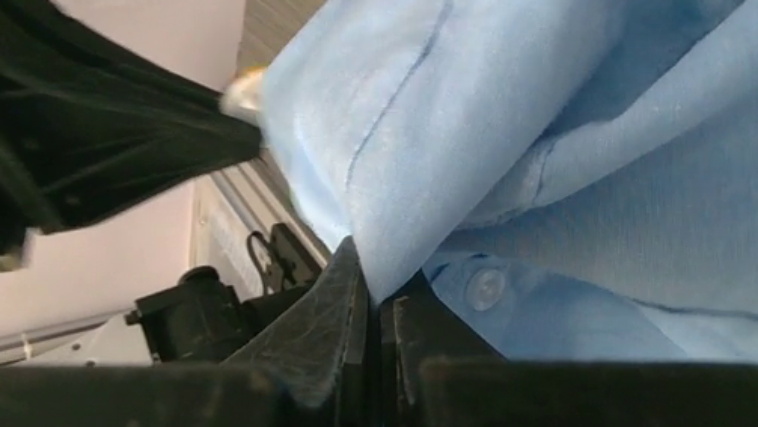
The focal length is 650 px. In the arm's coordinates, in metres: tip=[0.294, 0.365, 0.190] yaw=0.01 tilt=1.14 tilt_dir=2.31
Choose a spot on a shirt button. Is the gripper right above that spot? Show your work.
Shirt button: pixel (484, 290)
Where the gripper would land: (565, 219)
Gap right in the picture ~ 0.001 m
Gap up in the picture ~ -0.015 m
Picture right, in the arm's axes = (cos(yaw), sin(yaw)) = (cos(0.01), sin(0.01)) = (1.000, 0.010)
Picture up, in the arm's axes = (-sin(yaw), cos(yaw)) = (-0.010, 1.000)
Move = gap right * picture right + gap up * picture up = 0.001 * (1.000, 0.010) + (-0.015) * (-0.010, 1.000) = (0.001, -0.015) m
New position = tip + move = (0.294, 0.365) + (0.001, -0.015) = (0.295, 0.350) m
Distance to move = sqrt(0.001**2 + (-0.015)**2) = 0.015 m
Lined up (within 0.02 m)? 0.015 < 0.02, so yes
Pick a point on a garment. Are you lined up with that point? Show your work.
Garment: pixel (455, 115)
Where the gripper would land: (565, 219)
Gap right in the picture ~ 0.014 m, ignoring height (the point only appears left of the landing spot because of the viewpoint)
Gap up in the picture ~ 0.032 m
Picture right, in the arm's axes = (cos(yaw), sin(yaw)) = (cos(0.01), sin(0.01)) = (1.000, 0.010)
Picture up, in the arm's axes = (-sin(yaw), cos(yaw)) = (-0.010, 1.000)
Move = gap right * picture right + gap up * picture up = 0.014 * (1.000, 0.010) + 0.032 * (-0.010, 1.000) = (0.014, 0.032) m
New position = tip + move = (0.294, 0.365) + (0.014, 0.032) = (0.308, 0.397) m
Distance to move = sqrt(0.014**2 + 0.032**2) = 0.035 m
Lined up (within 0.02 m)? 0.035 >= 0.02, so no
